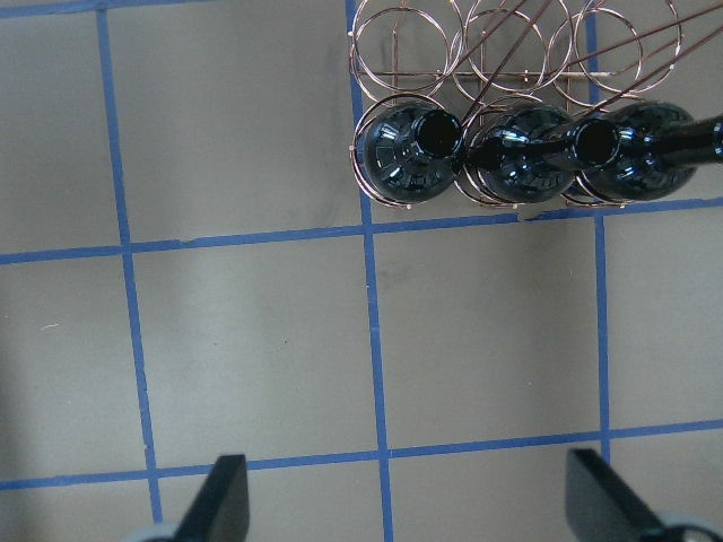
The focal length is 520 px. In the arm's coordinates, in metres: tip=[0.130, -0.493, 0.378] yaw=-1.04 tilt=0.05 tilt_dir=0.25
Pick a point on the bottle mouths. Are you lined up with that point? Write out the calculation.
Bottle mouths: pixel (435, 134)
Where the gripper would land: (371, 312)
Error right in the image ~ 0.037 m
Error up in the image ~ 0.137 m
Image right, in the arm's axes = (cos(yaw), sin(yaw)) = (cos(-1.04), sin(-1.04)) = (0.506, -0.862)
Image up, in the arm's axes = (-sin(yaw), cos(yaw)) = (0.862, 0.506)
Move = error right * image right + error up * image up = 0.037 * (0.506, -0.862) + 0.137 * (0.862, 0.506) = (0.137, 0.037) m
Goal = tip + move = (0.130, -0.493) + (0.137, 0.037) = (0.267, -0.456) m
Distance to move = sqrt(0.137**2 + 0.037**2) = 0.142 m
Lined up (within 0.02 m)? 0.142 >= 0.02, so no
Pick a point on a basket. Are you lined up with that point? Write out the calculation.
Basket: pixel (395, 46)
Where the gripper would land: (371, 312)
Error right in the image ~ 0.028 m
Error up in the image ~ 0.263 m
Image right, in the arm's axes = (cos(yaw), sin(yaw)) = (cos(-1.04), sin(-1.04)) = (0.506, -0.862)
Image up, in the arm's axes = (-sin(yaw), cos(yaw)) = (0.862, 0.506)
Move = error right * image right + error up * image up = 0.028 * (0.506, -0.862) + 0.263 * (0.862, 0.506) = (0.241, 0.109) m
Goal = tip + move = (0.130, -0.493) + (0.241, 0.109) = (0.371, -0.384) m
Distance to move = sqrt(0.241**2 + 0.109**2) = 0.265 m
Lined up (within 0.02 m)? 0.265 >= 0.02, so no
